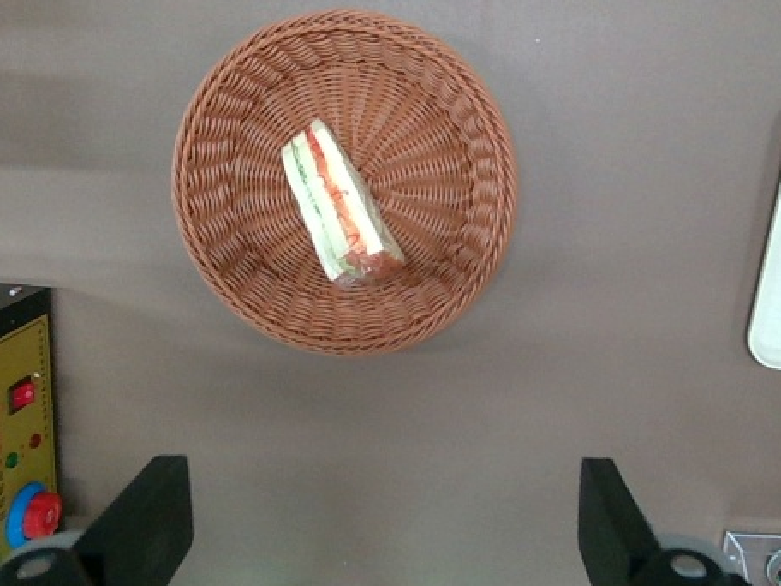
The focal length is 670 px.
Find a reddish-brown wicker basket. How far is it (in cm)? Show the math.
Pixel: (413, 117)
Edges: (173, 182), (516, 182)
Span in pixels = 516 − 173 = 343 px
Physical span ≈ 29.0 cm
Distance = focal length × physical span / span in pixels = 670 × 29.0 / 343 = 56.6 cm
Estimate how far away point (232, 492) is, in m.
0.68
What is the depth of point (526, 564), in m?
0.70
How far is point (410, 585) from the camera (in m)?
0.70
